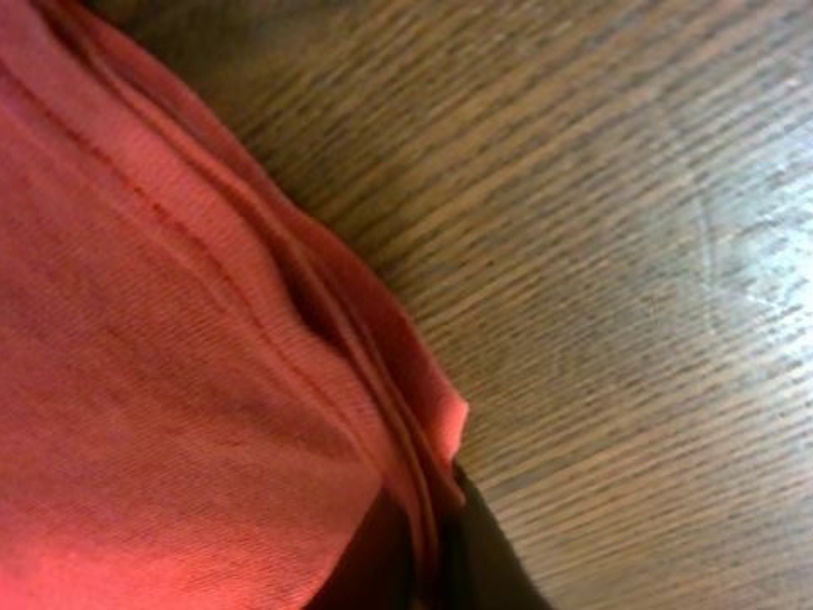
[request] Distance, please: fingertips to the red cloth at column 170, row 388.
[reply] about 1.8 inches
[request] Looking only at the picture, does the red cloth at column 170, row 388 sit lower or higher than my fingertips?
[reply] higher
